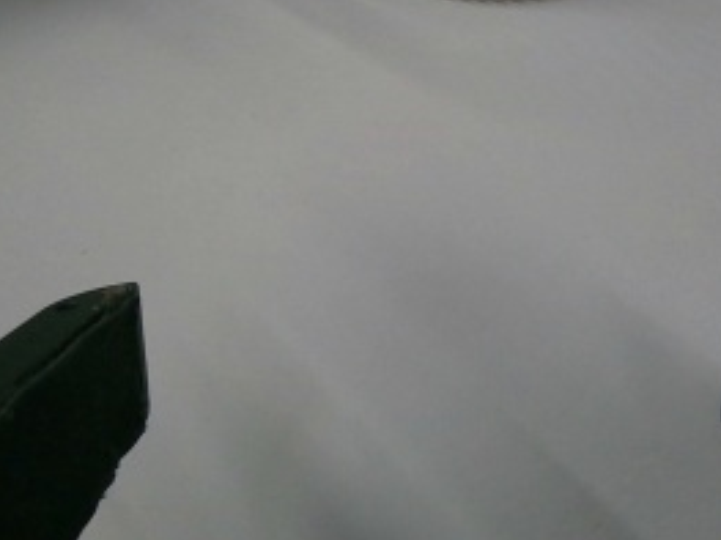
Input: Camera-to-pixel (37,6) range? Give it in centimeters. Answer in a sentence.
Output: The estimated depth of pixel (37,6) from the camera is 28.8 cm.
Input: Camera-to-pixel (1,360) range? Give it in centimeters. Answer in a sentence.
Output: The estimated depth of pixel (1,360) from the camera is 6.5 cm.
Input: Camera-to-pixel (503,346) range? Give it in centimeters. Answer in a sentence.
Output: The estimated depth of pixel (503,346) from the camera is 14.2 cm.
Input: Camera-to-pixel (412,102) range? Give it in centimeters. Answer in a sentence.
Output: The estimated depth of pixel (412,102) from the camera is 20.5 cm.
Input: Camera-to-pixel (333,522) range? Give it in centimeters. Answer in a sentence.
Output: The estimated depth of pixel (333,522) from the camera is 12.1 cm.
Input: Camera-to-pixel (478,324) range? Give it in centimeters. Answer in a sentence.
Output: The estimated depth of pixel (478,324) from the camera is 14.6 cm.
